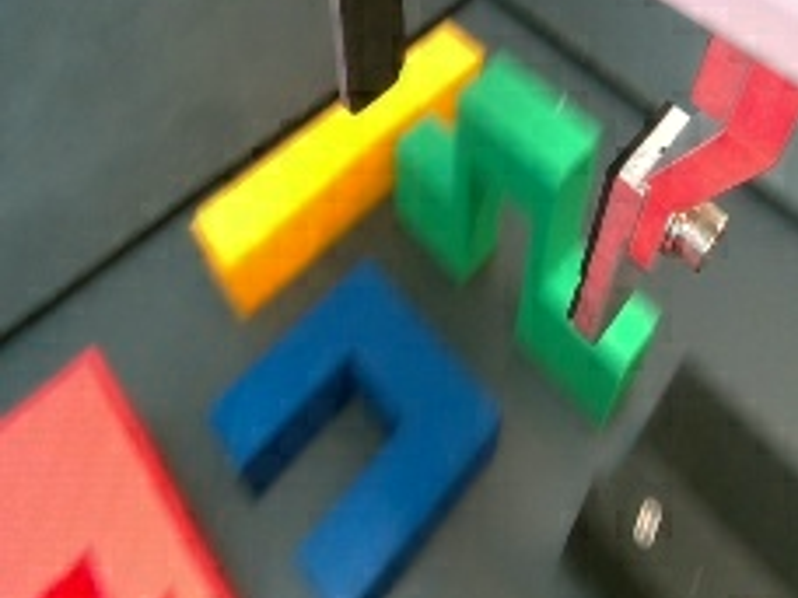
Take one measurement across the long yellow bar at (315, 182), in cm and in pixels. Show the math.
Real span ≈ 20.4 cm
Opposite edges: (215, 271), (474, 41)
Span in the image = sqrt((474 - 215)^2 + (271 - 41)^2) = 346 px
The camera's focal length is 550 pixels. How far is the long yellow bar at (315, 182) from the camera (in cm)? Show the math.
Depth = focal length * real span / span in the image = 550 * 20.4 / 346 = 32.4 cm
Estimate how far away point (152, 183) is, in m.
0.339
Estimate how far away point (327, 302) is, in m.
0.284
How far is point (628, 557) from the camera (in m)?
0.209
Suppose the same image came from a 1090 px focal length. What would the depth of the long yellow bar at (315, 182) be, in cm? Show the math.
Depth = focal length * real span / span in the image = 1090 * 20.4 / 346 = 64.3 cm
